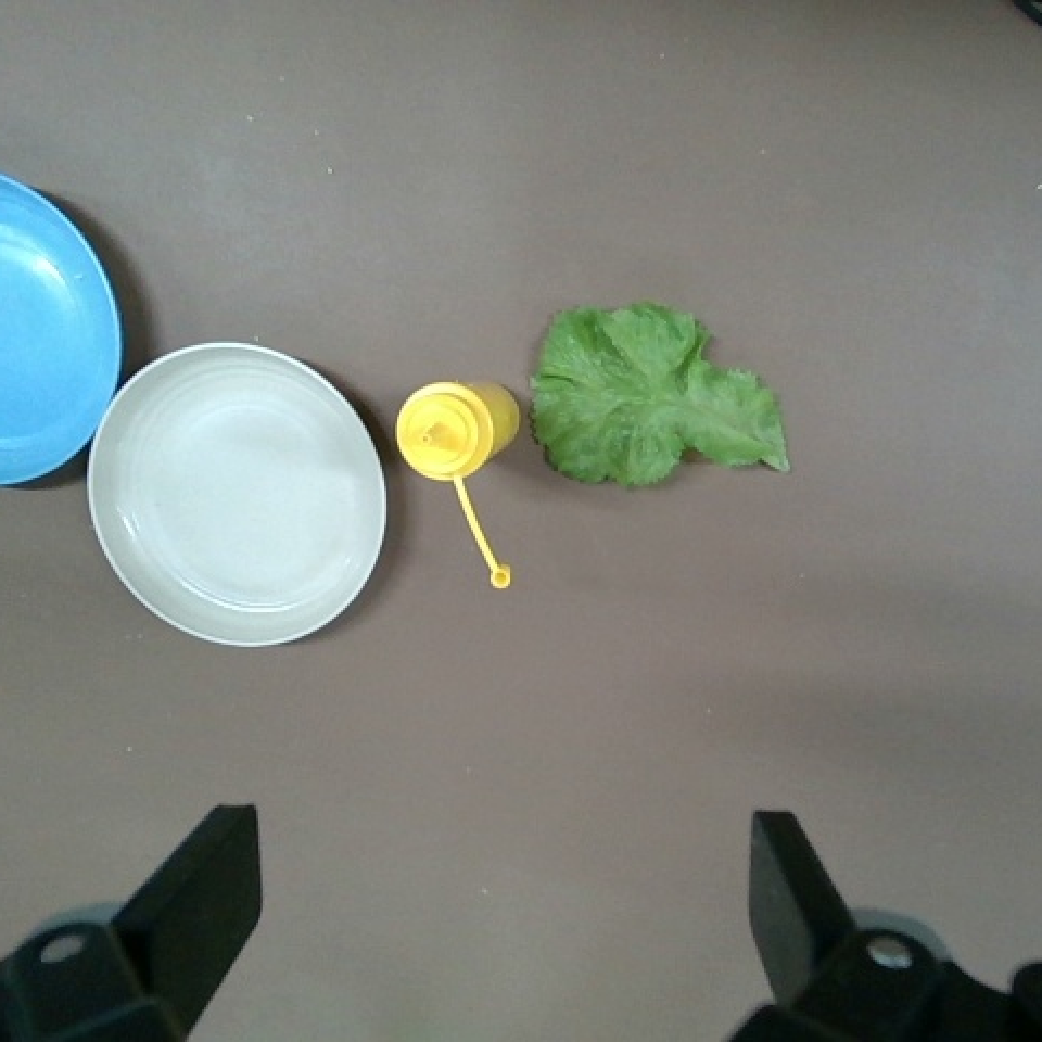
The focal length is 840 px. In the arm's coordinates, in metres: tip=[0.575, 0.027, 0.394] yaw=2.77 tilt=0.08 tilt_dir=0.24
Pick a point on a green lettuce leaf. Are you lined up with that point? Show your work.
Green lettuce leaf: at (628, 391)
Spot straight below the gripper: (585, 518)
Error right in the picture ≈ 0.028 m
Error up in the picture ≈ 0.082 m
Picture right, in the arm's axes = (cos(yaw), sin(yaw)) = (cos(2.77), sin(2.77)) = (-0.932, 0.363)
Picture up, in the arm's axes = (-sin(yaw), cos(yaw)) = (-0.363, -0.932)
Move = error right × picture right + error up × picture up = 0.028 × (-0.932, 0.363) + 0.082 × (-0.363, -0.932) = (-0.056, -0.066) m
Target = tip + move = (0.575, 0.027) + (-0.056, -0.066) = (0.519, -0.039) m
Length of the move = √((-0.056)² + (-0.066)²) = 0.087 m
Lined up (within 0.02 m)? 0.087 ≥ 0.02, so no
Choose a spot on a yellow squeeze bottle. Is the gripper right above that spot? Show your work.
Yellow squeeze bottle: at (454, 424)
Spot straight below the gripper: (585, 518)
Error right in the picture ≈ -0.054 m
Error up in the picture ≈ 0.069 m
Picture right, in the arm's axes = (cos(yaw), sin(yaw)) = (cos(2.77), sin(2.77)) = (-0.932, 0.363)
Picture up, in the arm's axes = (-sin(yaw), cos(yaw)) = (-0.363, -0.932)
Move = error right × picture right + error up × picture up = -0.054 × (-0.932, 0.363) + 0.069 × (-0.363, -0.932) = (0.025, -0.084) m
Target = tip + move = (0.575, 0.027) + (0.025, -0.084) = (0.600, -0.057) m
Length of the move = √(0.025² + (-0.084)²) = 0.088 m
Lined up (within 0.02 m)? 0.088 ≥ 0.02, so no
